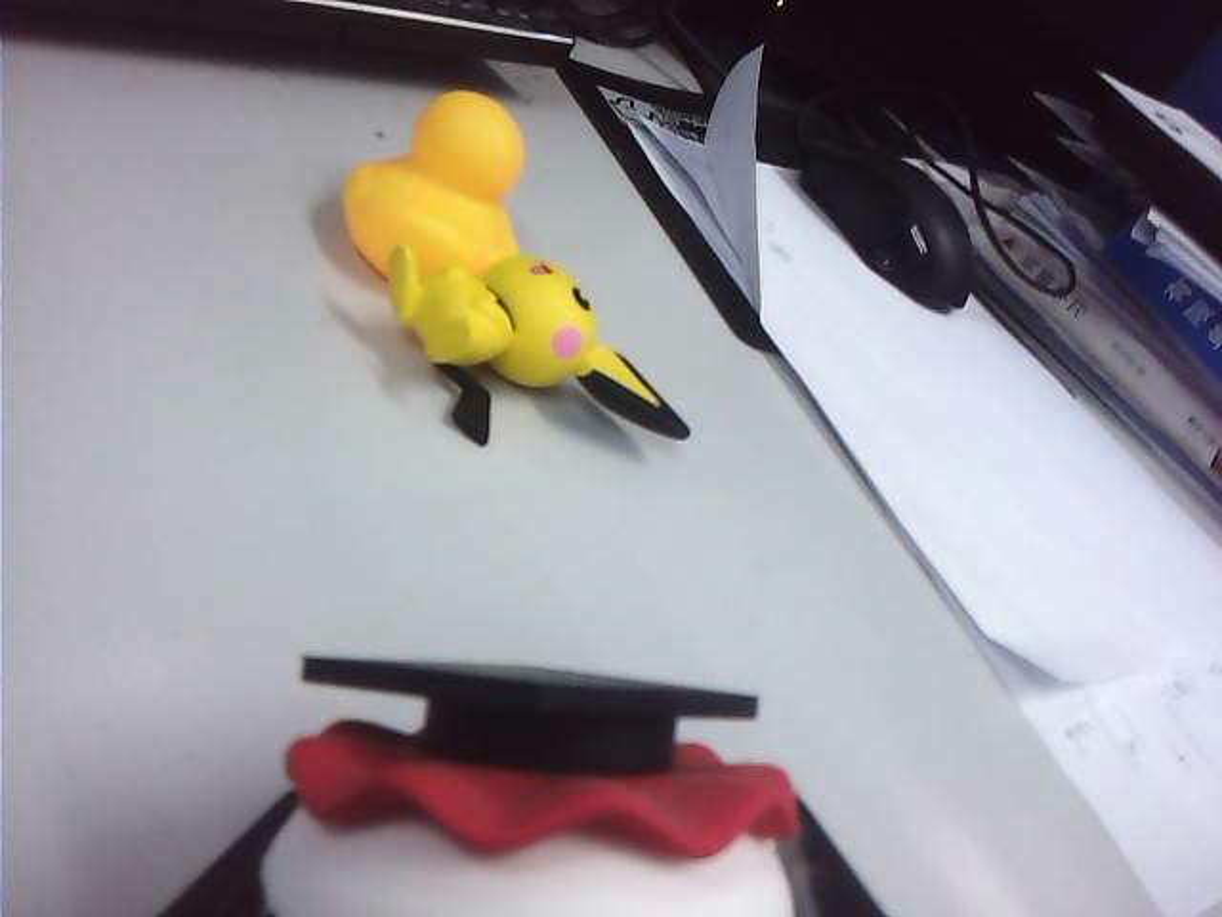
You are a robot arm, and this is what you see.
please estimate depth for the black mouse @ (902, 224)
The depth is 42 cm.

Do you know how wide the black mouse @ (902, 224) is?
5 cm or so.

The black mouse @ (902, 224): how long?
It measures roughly 11 cm.

